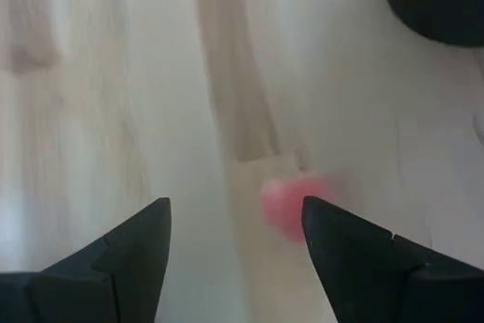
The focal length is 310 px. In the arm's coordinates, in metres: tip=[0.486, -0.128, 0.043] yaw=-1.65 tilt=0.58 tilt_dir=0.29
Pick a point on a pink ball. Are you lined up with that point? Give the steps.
Pink ball: at (283, 192)
Spot straight below the gripper: (250, 207)
Error right in the image: about 0.017 m
Error up in the image: about 0.007 m
Image right, in the arm's axes = (cos(yaw), sin(yaw)) = (cos(-1.65), sin(-1.65)) = (-0.079, -0.997)
Image up, in the arm's axes = (-sin(yaw), cos(yaw)) = (0.997, -0.079)
Move = error right * image right + error up * image up = 0.017 * (-0.079, -0.997) + 0.007 * (0.997, -0.079) = (0.006, -0.018) m
Goal = tip + move = (0.486, -0.128) + (0.006, -0.018) = (0.492, -0.146) m
Distance to move = sqrt(0.006^2 + (-0.018)^2) = 0.019 m
Lined up (within 0.02 m)? 0.019 < 0.02, so yes
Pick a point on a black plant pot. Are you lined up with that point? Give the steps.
Black plant pot: at (456, 13)
Spot straight below the gripper: (250, 207)
Error right in the image: about 0.087 m
Error up in the image: about 0.076 m
Image right, in the arm's axes = (cos(yaw), sin(yaw)) = (cos(-1.65), sin(-1.65)) = (-0.079, -0.997)
Image up, in the arm's axes = (-sin(yaw), cos(yaw)) = (0.997, -0.079)
Move = error right * image right + error up * image up = 0.087 * (-0.079, -0.997) + 0.076 * (0.997, -0.079) = (0.069, -0.093) m
Goal = tip + move = (0.486, -0.128) + (0.069, -0.093) = (0.555, -0.221) m
Distance to move = sqrt(0.069^2 + (-0.093)^2) = 0.116 m
Lined up (within 0.02 m)? 0.116 >= 0.02, so no
